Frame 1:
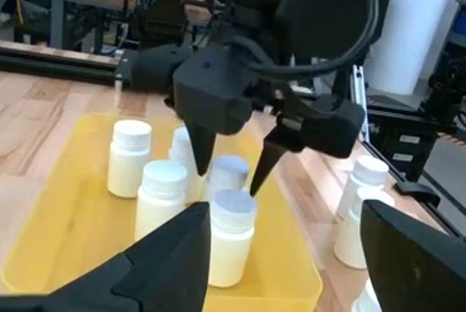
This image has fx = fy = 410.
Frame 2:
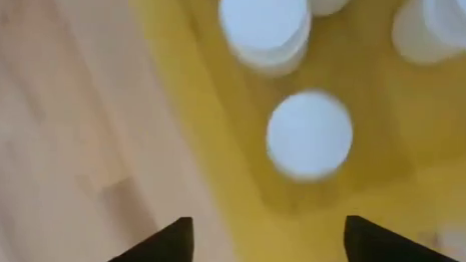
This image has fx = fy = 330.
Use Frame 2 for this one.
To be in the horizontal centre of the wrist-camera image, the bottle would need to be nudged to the left.
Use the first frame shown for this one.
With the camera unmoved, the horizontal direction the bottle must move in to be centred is right.
